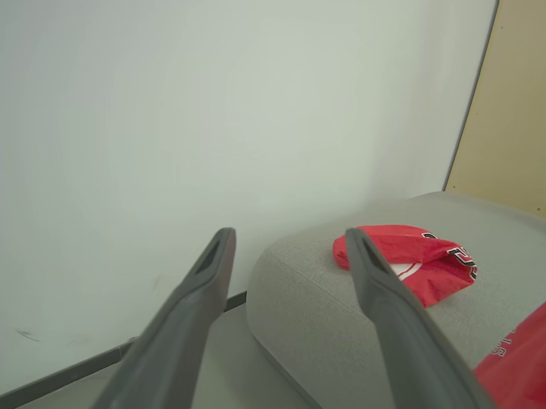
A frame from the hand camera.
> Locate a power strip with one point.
no power strip in this image
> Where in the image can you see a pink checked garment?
not in this picture
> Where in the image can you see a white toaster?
not in view
